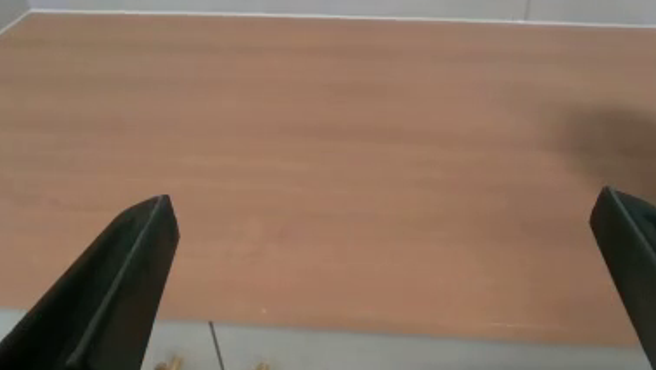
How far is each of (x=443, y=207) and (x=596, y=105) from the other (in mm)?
290

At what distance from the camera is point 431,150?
0.598 meters

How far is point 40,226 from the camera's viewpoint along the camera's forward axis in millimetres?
511

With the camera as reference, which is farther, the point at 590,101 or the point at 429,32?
the point at 429,32

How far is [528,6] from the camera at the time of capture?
2.877 feet

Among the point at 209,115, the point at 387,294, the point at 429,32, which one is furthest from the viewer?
the point at 429,32

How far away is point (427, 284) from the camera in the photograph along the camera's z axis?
44.3cm

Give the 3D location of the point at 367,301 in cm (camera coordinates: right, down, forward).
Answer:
(3.1, 9.0, 42.9)

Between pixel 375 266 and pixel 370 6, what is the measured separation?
0.561 m

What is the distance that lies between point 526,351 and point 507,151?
0.751 feet

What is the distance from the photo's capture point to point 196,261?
1.535 feet

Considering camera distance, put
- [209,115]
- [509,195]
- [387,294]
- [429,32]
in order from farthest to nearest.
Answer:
[429,32] → [209,115] → [509,195] → [387,294]

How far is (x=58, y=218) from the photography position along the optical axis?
52.1cm

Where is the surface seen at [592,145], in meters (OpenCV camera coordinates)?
(0.288, -0.043, 0.602)

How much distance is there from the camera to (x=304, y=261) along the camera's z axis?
466 millimetres

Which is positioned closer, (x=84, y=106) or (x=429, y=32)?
(x=84, y=106)

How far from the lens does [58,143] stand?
2.050ft

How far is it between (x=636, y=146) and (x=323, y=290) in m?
0.392

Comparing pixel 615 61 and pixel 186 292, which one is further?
pixel 615 61

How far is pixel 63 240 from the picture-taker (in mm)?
495

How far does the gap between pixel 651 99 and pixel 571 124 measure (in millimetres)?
134

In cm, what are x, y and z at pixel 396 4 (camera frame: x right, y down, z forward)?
(10.8, -27.8, 89.4)

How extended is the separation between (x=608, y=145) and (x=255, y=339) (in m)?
0.427
